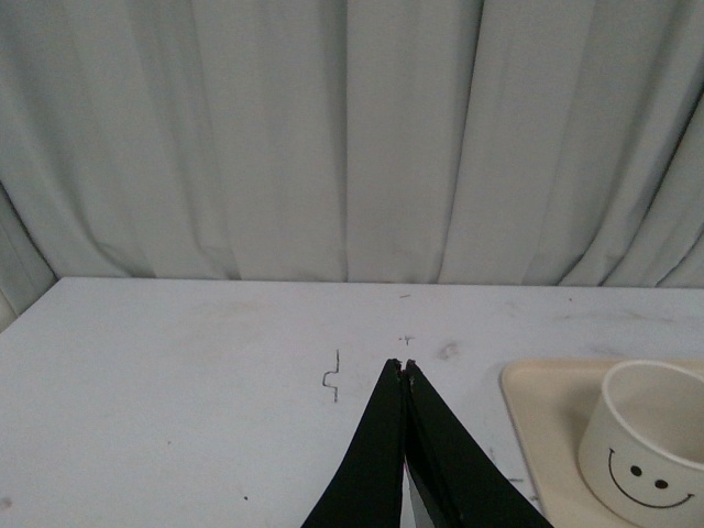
### I want the one farther from the camera, the surface at column 340, row 108 or the surface at column 109, row 469.
The surface at column 340, row 108

### please estimate depth for the surface at column 615, row 24
389 mm

### From where this photo was taken, how far away is the surface at column 448, row 487?
64 mm

### The surface at column 349, row 367 is how far from the camera?
458 mm

### Given the surface at column 438, row 158 and the surface at column 340, row 245, return the one farther from the camera.
The surface at column 340, row 245

### How far from the surface at column 340, row 108 is the surface at column 448, row 487?
427 mm

### What's the spatial distance between the surface at column 109, row 469 and the surface at column 340, row 245?
327 mm

### In three-dimensional space, how far apart are the surface at column 349, row 367 and the surface at column 615, row 24?
406 mm

